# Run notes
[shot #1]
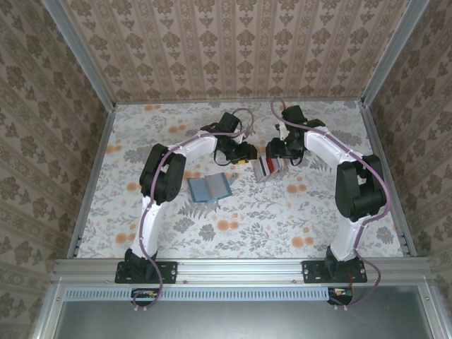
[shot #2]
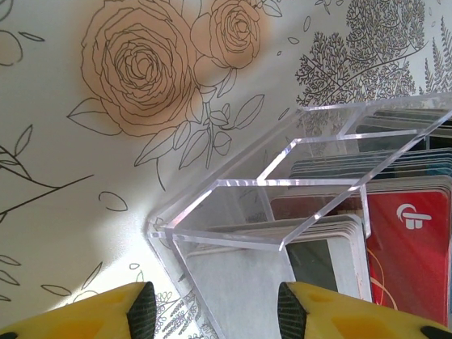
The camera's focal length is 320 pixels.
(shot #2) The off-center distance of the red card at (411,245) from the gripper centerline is 7 cm to the right.
